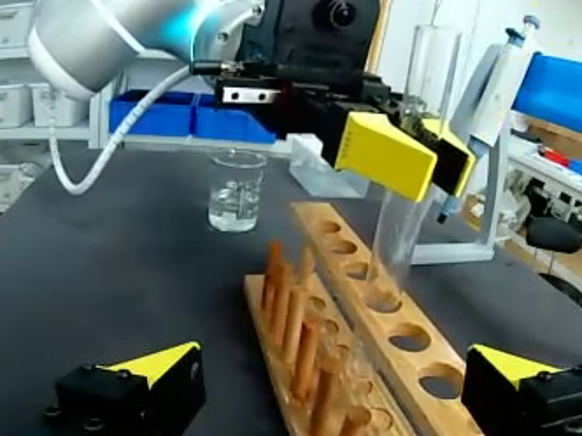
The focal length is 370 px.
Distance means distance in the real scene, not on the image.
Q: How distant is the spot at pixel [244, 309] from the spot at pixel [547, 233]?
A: Around 1.457 meters.
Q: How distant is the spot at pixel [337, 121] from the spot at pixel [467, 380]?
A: Around 0.113 meters.
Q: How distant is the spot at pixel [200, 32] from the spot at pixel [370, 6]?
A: Around 0.159 meters.
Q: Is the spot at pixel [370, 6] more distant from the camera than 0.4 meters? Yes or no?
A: No.
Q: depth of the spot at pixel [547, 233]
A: Close to 1.264 meters.
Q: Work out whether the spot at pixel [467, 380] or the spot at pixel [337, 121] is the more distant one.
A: The spot at pixel [337, 121] is the more distant one.
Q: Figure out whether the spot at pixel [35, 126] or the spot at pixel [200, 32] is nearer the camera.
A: Going with the spot at pixel [200, 32].
